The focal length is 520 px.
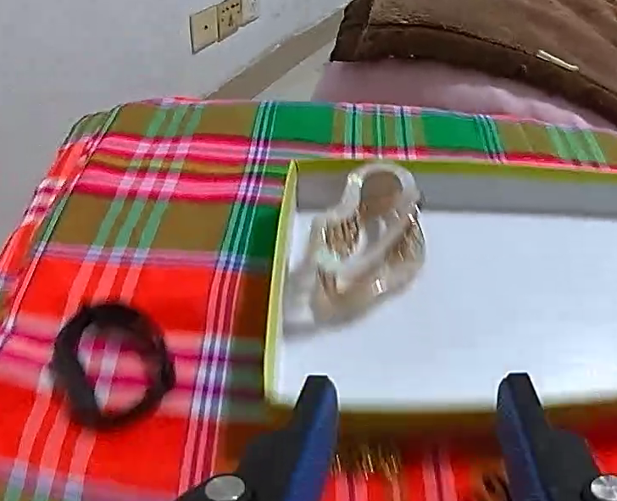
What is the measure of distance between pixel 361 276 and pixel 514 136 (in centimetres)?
19.4

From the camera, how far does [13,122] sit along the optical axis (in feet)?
2.488

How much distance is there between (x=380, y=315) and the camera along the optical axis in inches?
10.01

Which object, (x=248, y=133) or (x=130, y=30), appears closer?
(x=248, y=133)

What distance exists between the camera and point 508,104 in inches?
16.81

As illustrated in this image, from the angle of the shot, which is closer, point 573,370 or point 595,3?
point 573,370

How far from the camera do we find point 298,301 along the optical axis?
26.1 centimetres

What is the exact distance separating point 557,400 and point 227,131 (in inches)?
10.93

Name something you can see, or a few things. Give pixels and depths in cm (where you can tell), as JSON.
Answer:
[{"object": "plaid cloth", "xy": [143, 282], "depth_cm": 27.2}, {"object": "shallow white box", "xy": [533, 316], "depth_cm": 24.9}, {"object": "black hair band", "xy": [113, 363]}]

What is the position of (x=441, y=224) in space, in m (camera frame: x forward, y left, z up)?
(0.296, -0.077, 0.015)

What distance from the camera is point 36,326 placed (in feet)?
0.827

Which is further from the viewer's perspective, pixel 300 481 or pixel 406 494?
pixel 406 494

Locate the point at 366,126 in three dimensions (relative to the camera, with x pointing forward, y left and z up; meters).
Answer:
(0.369, -0.040, 0.089)

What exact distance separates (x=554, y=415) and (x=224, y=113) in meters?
0.304

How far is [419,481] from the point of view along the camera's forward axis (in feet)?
0.644

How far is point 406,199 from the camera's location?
0.268 metres

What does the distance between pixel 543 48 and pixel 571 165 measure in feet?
0.564

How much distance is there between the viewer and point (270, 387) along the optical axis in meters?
0.194
